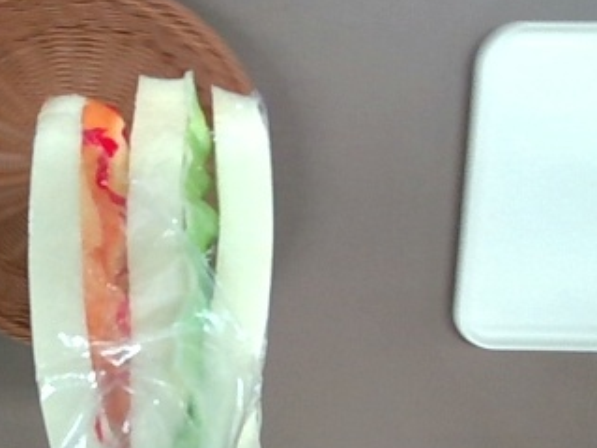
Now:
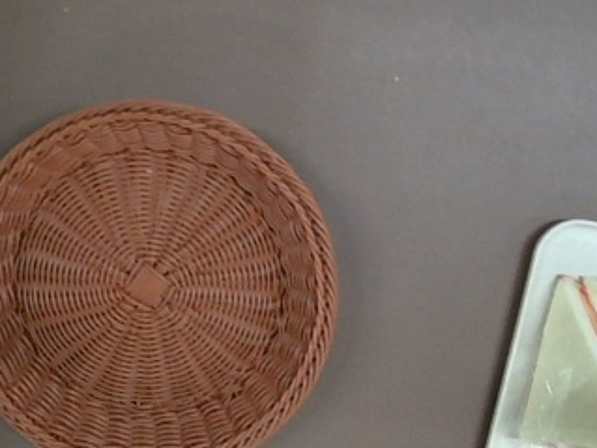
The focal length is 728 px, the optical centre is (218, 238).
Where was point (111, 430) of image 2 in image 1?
hidden
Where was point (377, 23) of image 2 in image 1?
out of view
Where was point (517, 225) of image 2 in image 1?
[456, 40]
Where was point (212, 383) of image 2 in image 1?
hidden
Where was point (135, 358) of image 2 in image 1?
hidden
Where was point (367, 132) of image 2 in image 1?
out of view
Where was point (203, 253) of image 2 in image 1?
hidden
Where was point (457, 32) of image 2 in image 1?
out of view
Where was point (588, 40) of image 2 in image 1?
out of view
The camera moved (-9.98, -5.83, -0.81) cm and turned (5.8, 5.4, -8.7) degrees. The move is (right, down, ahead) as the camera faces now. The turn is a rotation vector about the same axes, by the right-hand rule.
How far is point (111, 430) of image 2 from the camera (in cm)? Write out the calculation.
Same point in image 1: hidden, so can't triangulate
Depth ≈ 59.6 cm
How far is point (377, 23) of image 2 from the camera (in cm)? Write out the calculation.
Same point in image 1: out of view, so can't triangulate
Depth ≈ 57.7 cm
